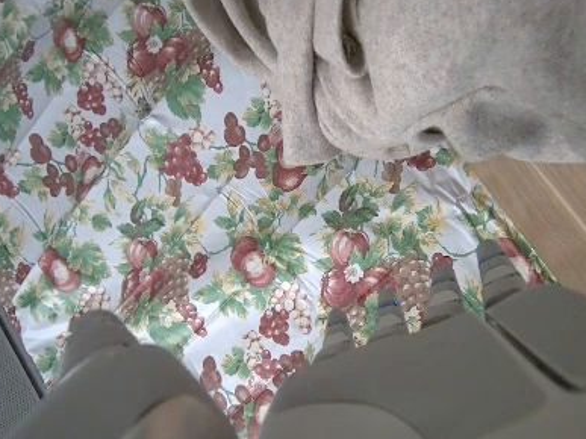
Operator: Find the distance between the coat at (x=574, y=58) and the camera. Answer in a sentence.
Robot: The camera's distance to the coat at (x=574, y=58) comes out to 0.128m.
Operator: Does the surface at (x=247, y=176) or the surface at (x=18, y=68) sit farther from the camera? Answer in a sentence.
Robot: Of the surface at (x=247, y=176) and the surface at (x=18, y=68), the one sitting further away is the surface at (x=18, y=68).
Operator: Camera-to-surface at (x=173, y=40) range? Answer in a sentence.
Robot: Seen from the camera, the surface at (x=173, y=40) lies at a depth of 0.715m.
Operator: How far does the surface at (x=247, y=176) sit from the coat at (x=574, y=58)? Answer in a sentence.
Robot: The straight-line distance between the coat at (x=574, y=58) and the surface at (x=247, y=176) is 0.534m.
Operator: Do you think the surface at (x=288, y=96) or the surface at (x=3, y=249) is closer to the camera? Answer in a sentence.
Robot: In this photo, of the surface at (x=288, y=96) and the surface at (x=3, y=249), the one closer to the camera is the surface at (x=288, y=96).
Operator: what's the real distance the surface at (x=18, y=68) to the surface at (x=451, y=265)
Answer in a sentence.
Robot: The vector from the surface at (x=18, y=68) to the surface at (x=451, y=265) has a length of 0.935m.
